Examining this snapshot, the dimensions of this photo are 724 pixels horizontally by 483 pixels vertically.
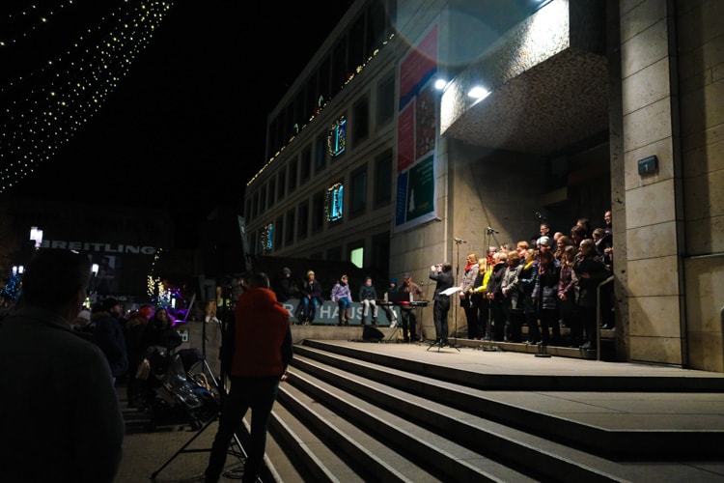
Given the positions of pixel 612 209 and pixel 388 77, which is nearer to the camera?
pixel 612 209

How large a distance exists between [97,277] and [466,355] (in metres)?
55.6

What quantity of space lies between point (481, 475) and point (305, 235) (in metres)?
29.9

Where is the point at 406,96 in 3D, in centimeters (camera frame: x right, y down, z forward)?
(174, -564, 1989)

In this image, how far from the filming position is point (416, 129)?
61.5ft

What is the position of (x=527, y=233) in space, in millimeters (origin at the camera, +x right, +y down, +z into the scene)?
(5554, -275, 17203)

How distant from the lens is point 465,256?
1661 cm

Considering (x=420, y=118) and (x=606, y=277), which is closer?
(x=606, y=277)

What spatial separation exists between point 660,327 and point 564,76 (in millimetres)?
6280

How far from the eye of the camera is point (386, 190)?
23453 millimetres

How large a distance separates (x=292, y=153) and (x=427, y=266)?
71.6ft

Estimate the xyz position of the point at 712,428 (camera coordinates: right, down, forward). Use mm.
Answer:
(2716, 1446, 3969)

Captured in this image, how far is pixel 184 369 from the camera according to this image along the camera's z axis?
8.95m

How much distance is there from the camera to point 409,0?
21.4 meters

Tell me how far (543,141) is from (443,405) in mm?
12191

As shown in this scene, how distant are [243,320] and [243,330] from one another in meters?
0.10

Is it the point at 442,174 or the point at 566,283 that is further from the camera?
the point at 442,174

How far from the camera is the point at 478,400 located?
5484 mm

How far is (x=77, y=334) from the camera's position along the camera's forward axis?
5.82ft

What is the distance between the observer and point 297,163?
35.9 meters

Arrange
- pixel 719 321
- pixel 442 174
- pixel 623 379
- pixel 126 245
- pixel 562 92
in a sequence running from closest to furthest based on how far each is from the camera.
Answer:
pixel 623 379 → pixel 719 321 → pixel 562 92 → pixel 442 174 → pixel 126 245

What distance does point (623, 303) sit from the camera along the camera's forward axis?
29.9 feet

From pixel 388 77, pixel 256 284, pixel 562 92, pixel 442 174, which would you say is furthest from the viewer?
pixel 388 77
